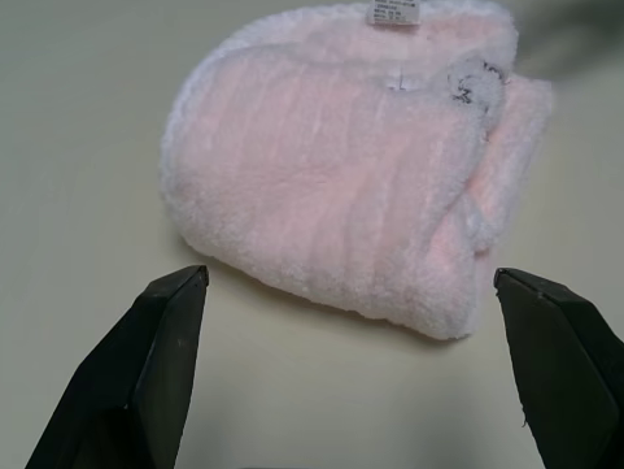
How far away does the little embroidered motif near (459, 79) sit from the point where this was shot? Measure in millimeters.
222mm
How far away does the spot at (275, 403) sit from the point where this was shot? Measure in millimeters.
182mm
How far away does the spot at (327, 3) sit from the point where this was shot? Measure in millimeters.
416mm
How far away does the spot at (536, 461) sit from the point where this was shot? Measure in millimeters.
164mm
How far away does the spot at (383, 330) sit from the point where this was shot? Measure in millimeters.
202mm
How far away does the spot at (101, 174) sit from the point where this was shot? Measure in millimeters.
291mm
